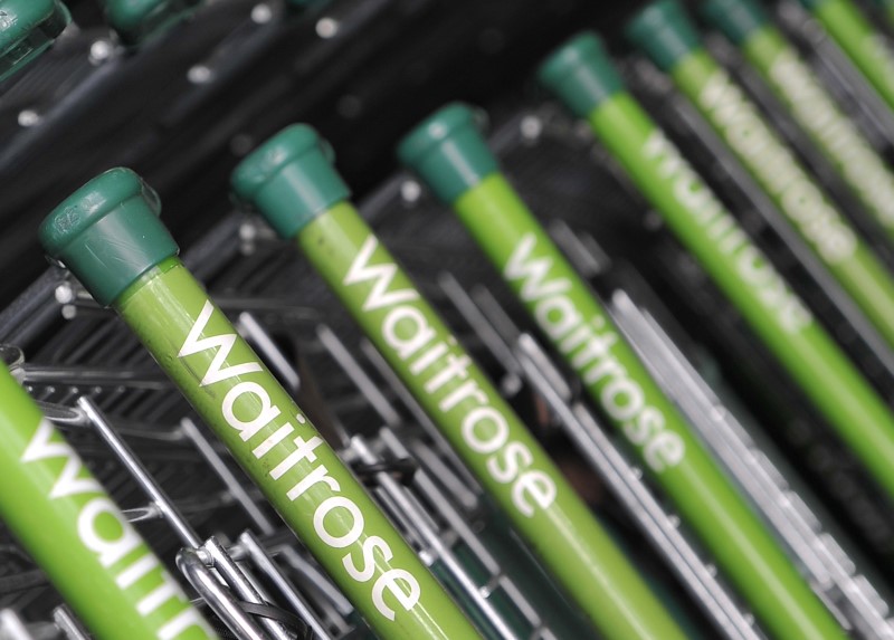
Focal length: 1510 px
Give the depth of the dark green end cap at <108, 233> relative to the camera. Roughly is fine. It's about 0.48 m away.
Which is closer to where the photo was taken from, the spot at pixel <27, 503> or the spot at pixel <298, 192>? Pretty sure it's the spot at pixel <27, 503>.
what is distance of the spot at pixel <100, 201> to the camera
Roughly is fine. Depth: 0.48 m.
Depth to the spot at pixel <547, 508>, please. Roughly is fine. 0.55 m, roughly.
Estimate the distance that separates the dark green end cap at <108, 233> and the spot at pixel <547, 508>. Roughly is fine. The distance is about 0.19 m.
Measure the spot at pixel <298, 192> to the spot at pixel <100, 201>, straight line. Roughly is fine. ~0.08 m
